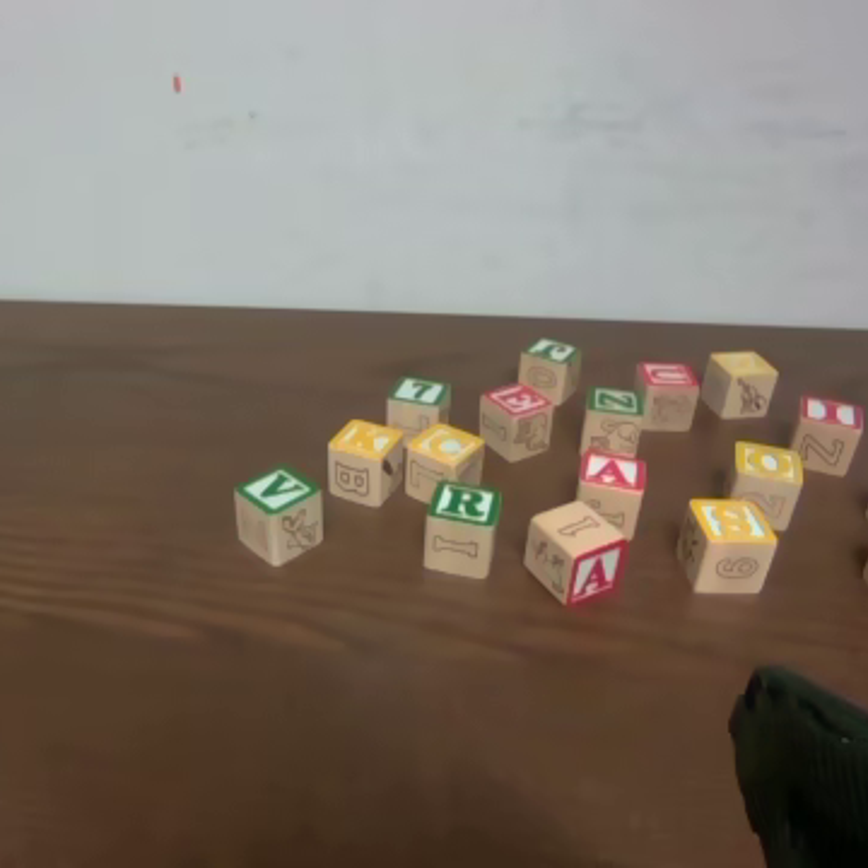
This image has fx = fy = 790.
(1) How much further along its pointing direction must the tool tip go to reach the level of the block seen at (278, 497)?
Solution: 0.240 metres.
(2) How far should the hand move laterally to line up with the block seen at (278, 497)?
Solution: 0.033 metres to the left.
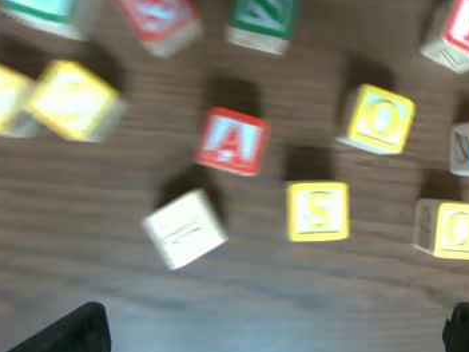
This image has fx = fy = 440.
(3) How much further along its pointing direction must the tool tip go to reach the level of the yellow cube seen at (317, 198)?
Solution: 0.127 metres.
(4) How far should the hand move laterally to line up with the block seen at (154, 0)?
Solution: 0.059 metres to the left.
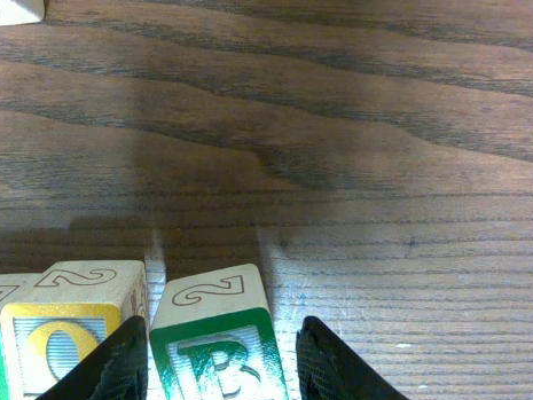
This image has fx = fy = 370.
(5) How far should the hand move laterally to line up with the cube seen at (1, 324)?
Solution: 0.052 metres to the left.
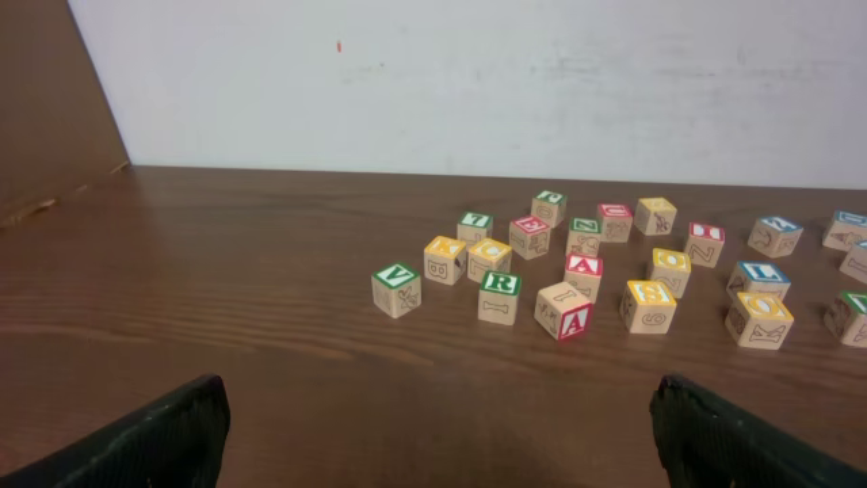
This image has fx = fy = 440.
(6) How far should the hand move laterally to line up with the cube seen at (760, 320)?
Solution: 0.238 metres to the right.
